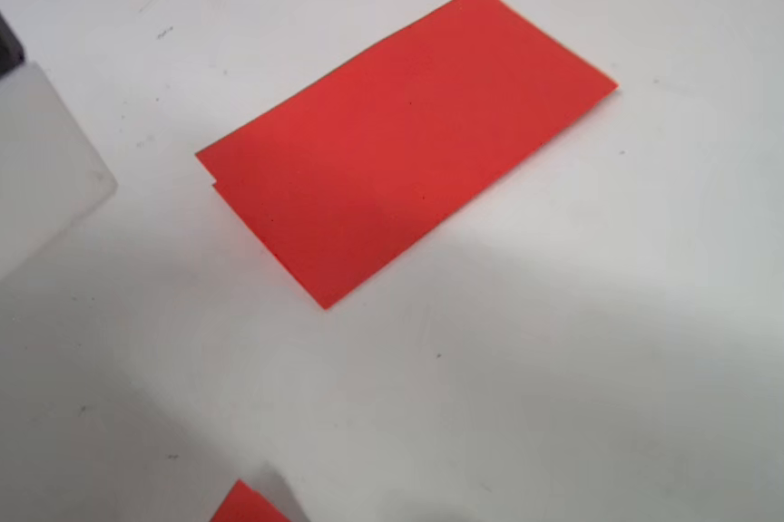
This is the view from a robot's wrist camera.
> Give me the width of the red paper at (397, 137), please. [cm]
7.0 cm
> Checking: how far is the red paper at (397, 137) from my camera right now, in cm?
22.2 cm
